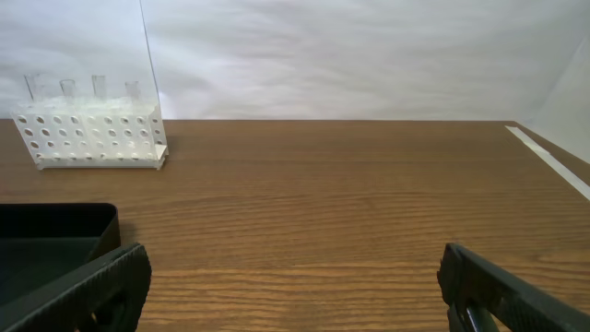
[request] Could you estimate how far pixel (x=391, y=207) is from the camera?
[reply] 0.399 metres.
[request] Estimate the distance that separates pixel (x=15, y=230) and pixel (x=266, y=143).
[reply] 0.350 metres.
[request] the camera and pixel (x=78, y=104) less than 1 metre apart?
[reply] Yes.
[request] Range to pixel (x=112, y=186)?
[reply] 0.412 metres.
